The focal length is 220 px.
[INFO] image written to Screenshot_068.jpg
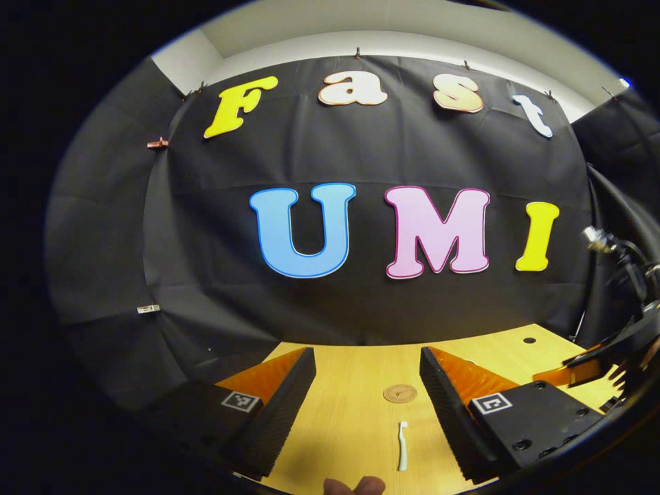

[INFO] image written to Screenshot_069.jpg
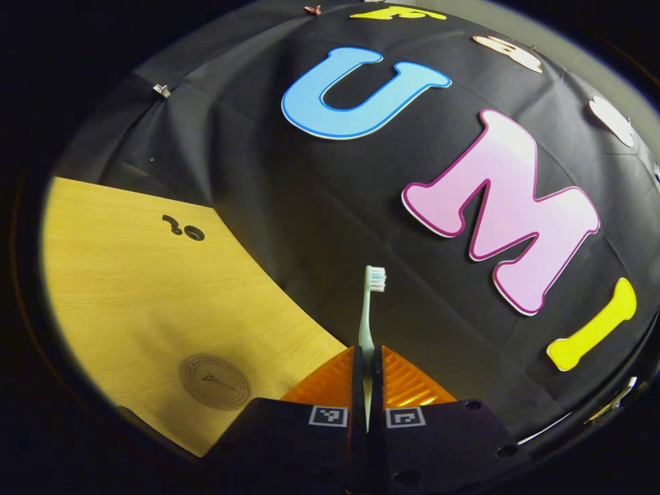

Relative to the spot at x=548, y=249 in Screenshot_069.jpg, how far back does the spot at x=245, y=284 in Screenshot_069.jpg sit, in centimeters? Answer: 21.8
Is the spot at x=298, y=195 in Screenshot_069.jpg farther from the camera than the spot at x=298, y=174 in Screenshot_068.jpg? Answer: no
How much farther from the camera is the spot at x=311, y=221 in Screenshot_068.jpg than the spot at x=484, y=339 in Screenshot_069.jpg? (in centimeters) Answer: 35.9
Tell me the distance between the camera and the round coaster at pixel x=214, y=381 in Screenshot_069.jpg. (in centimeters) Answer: 20.7
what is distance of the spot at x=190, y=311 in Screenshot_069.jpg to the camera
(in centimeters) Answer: 28.8
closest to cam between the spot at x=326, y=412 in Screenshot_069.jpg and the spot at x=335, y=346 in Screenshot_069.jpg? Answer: spot at x=326, y=412 in Screenshot_069.jpg
